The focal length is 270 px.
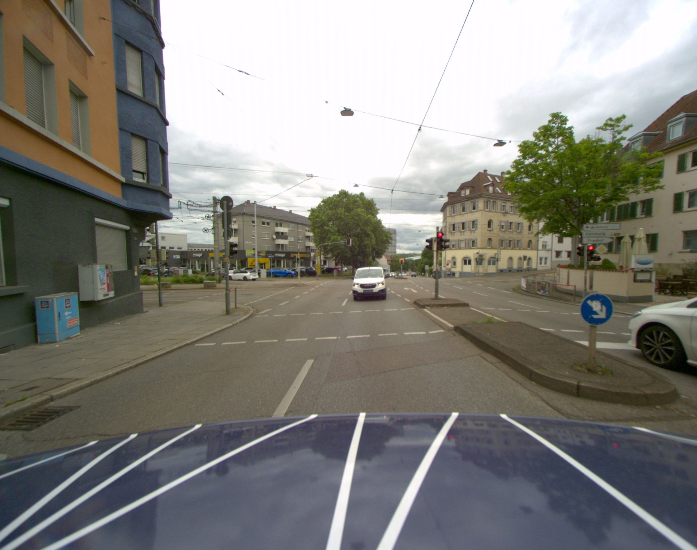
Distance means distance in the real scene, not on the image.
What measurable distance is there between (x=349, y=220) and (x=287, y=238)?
70.7 feet

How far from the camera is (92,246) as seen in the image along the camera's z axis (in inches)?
345

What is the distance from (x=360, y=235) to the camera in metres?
51.5

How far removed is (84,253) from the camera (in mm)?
8315

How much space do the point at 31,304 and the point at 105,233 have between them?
4120 mm

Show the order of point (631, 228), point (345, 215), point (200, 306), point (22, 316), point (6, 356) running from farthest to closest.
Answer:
point (345, 215) > point (631, 228) > point (200, 306) > point (22, 316) > point (6, 356)

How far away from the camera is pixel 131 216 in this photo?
36.6ft

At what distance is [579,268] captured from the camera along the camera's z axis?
19567 millimetres

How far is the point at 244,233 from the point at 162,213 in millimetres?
48279

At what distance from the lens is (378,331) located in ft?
27.8

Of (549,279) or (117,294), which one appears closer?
(117,294)

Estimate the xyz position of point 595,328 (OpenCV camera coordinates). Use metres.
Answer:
(3.04, 0.65, 3.18)

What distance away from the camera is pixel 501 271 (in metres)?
45.3

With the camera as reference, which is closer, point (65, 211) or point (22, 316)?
point (22, 316)

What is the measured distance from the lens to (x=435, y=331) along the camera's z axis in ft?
26.4

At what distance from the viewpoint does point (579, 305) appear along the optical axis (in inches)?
589

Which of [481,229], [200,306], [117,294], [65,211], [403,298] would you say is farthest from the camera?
[481,229]

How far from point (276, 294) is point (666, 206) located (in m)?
31.1

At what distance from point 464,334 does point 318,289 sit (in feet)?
58.2

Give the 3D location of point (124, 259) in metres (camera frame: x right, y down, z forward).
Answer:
(-8.57, -0.58, 11.08)

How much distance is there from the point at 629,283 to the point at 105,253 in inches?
887

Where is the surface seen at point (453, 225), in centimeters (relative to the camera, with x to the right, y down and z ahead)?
(1950, -905, 4906)

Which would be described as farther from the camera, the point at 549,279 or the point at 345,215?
the point at 345,215
